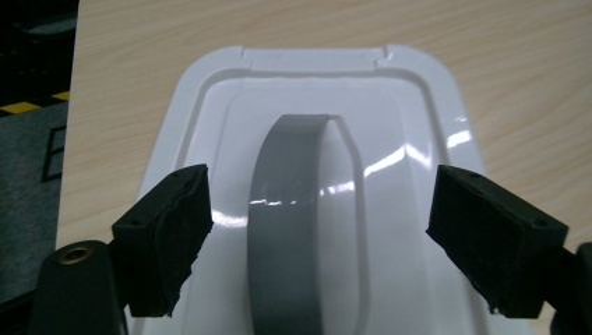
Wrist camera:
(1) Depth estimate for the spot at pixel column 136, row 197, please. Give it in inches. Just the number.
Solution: 6.4
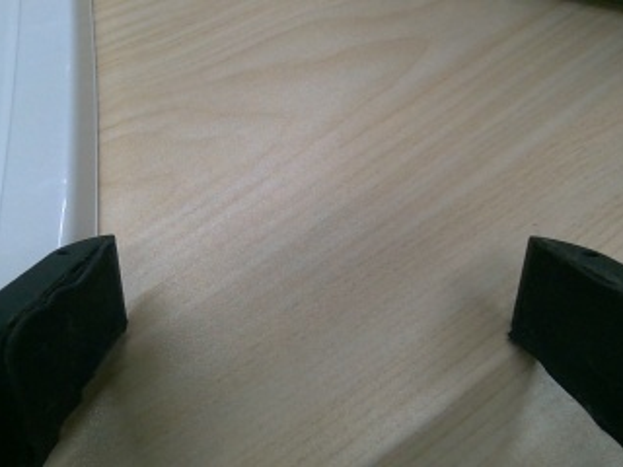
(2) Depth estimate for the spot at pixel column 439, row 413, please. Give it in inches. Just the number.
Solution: 3.8
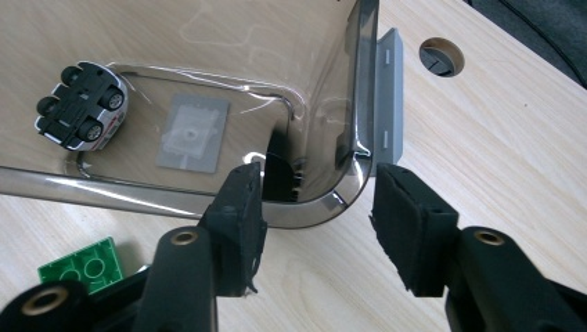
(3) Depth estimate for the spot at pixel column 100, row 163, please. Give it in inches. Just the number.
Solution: 9.8
